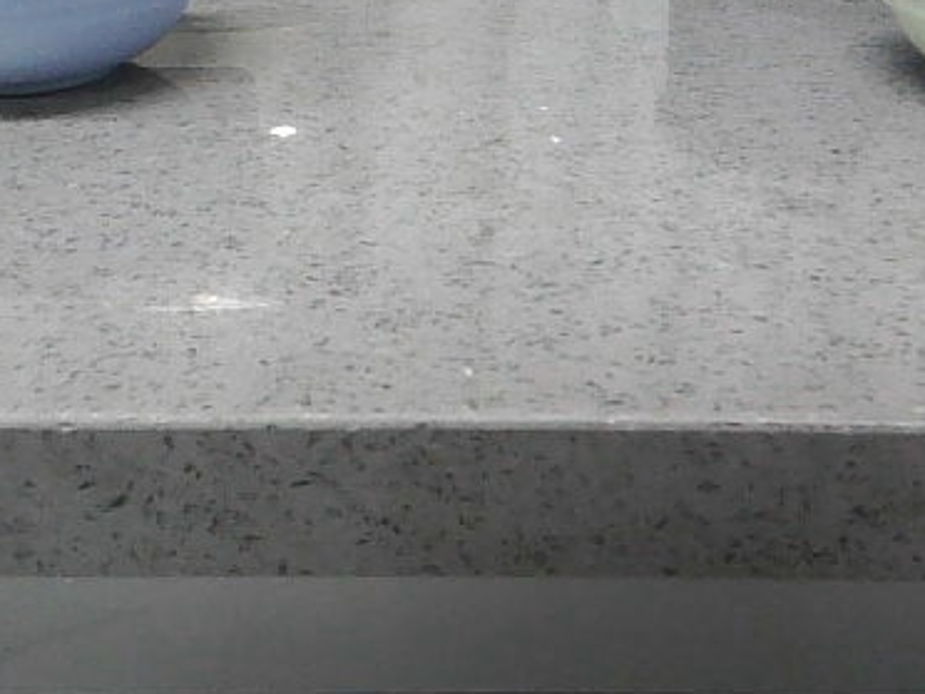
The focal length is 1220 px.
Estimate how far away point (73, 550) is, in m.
0.256
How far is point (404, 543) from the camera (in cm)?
25.5
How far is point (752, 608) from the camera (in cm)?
28.6
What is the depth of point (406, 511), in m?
0.252
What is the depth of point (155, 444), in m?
0.245
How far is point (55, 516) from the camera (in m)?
0.253
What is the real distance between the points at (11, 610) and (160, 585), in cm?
3.6
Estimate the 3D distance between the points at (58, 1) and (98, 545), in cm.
19.4
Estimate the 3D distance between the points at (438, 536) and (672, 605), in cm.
6.6
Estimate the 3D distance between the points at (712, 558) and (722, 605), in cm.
3.7
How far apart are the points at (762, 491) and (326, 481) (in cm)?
8.9
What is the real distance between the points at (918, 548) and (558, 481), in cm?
7.7
